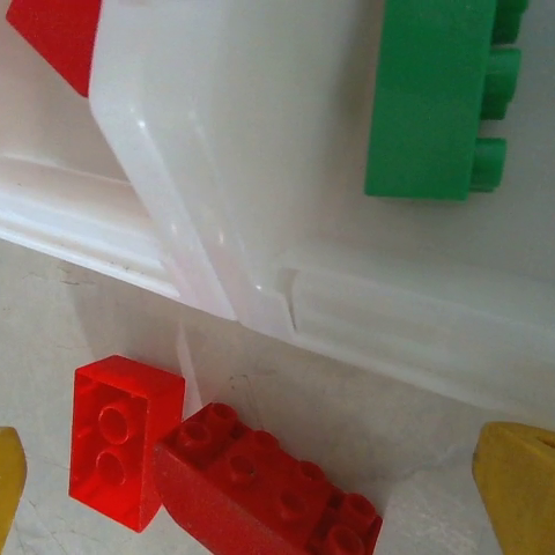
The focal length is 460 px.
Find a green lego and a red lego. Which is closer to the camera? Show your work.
Green lego: pixel (443, 81), depth: about 8.2 cm
Red lego: pixel (126, 399), depth: about 14.3 cm
Depths: 8.2 < 14.3
Closer: green lego
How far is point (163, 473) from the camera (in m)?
0.127
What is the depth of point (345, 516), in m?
0.122
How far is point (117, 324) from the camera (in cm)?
17.0
